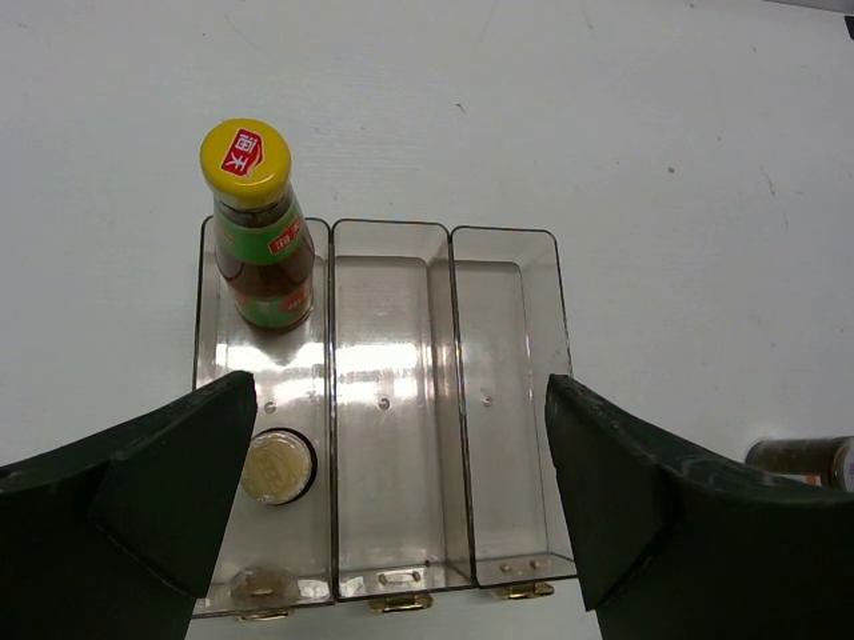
- does the gripper need to shift left to line up with the yellow-capped bottle at (264, 247)
= yes
- Exercise: find the lateral displacement from the fingertips to the yellow cap at (244, 156). Use cm.
= 5.9 to the left
- how far ahead along the gripper direction is the yellow-capped bottle at (264, 247)
Use cm. Leave out the unit.
= 9.5
- Forward gap along the gripper's pointing direction between gripper tips and the yellow cap at (244, 156)? Use cm. Leave out the unit.
= 8.9
